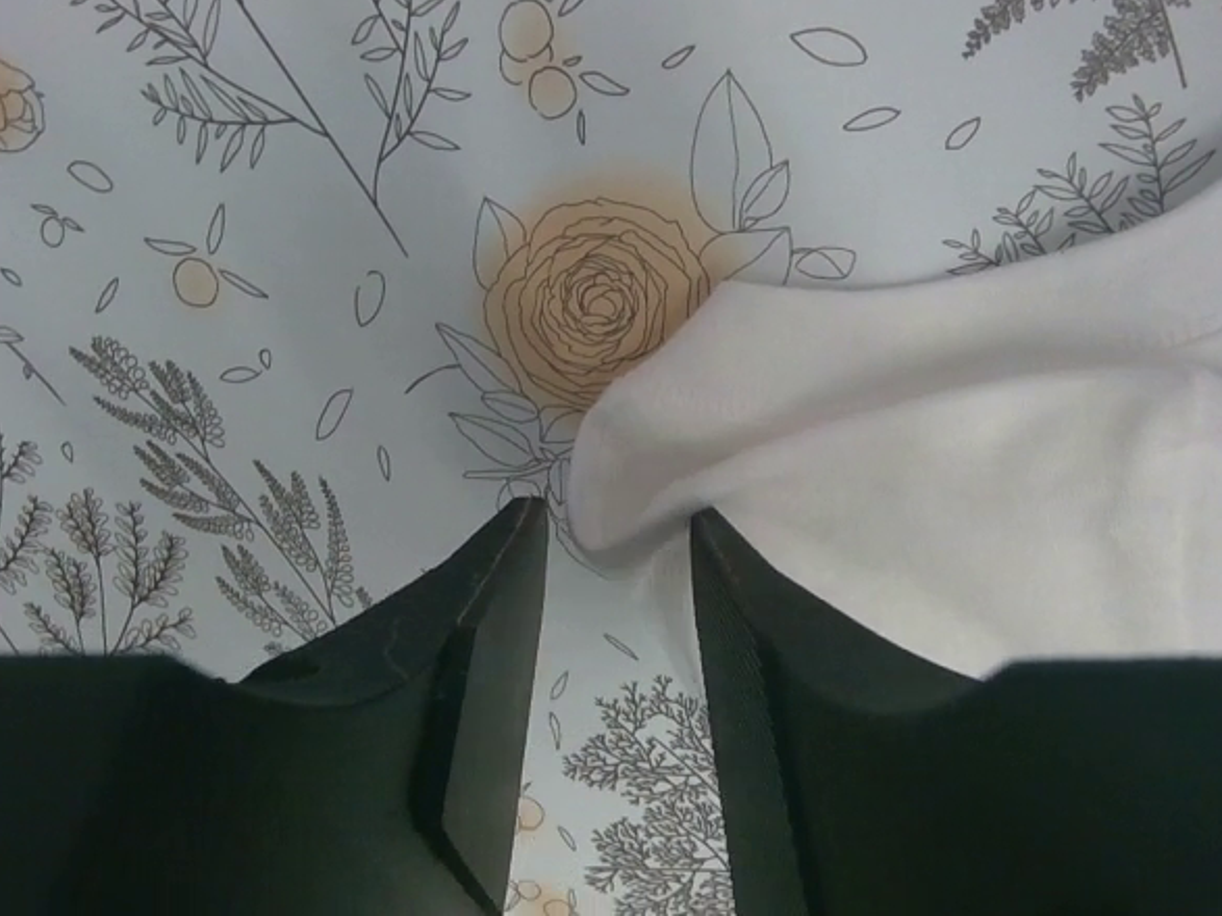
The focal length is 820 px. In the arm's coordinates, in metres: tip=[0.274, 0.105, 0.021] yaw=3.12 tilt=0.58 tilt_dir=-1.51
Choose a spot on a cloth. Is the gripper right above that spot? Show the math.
Cloth: at (1035, 459)
Where the gripper would land: (614, 503)
Offset right in the picture ≈ 0.075 m
Offset up in the picture ≈ 0.014 m
Picture right, in the arm's axes = (cos(yaw), sin(yaw)) = (cos(3.12), sin(3.12)) = (-1.000, 0.022)
Picture up, in the arm's axes = (-sin(yaw), cos(yaw)) = (-0.022, -1.000)
Move = offset right × picture right + offset up × picture up = 0.075 × (-1.000, 0.022) + 0.014 × (-0.022, -1.000) = (-0.075, -0.012) m
Target = tip + move = (0.274, 0.105) + (-0.075, -0.012) = (0.199, 0.093) m
Length of the move = √((-0.075)² + (-0.012)²) = 0.076 m
Lined up (within 0.02 m)? 0.076 ≥ 0.02, so no
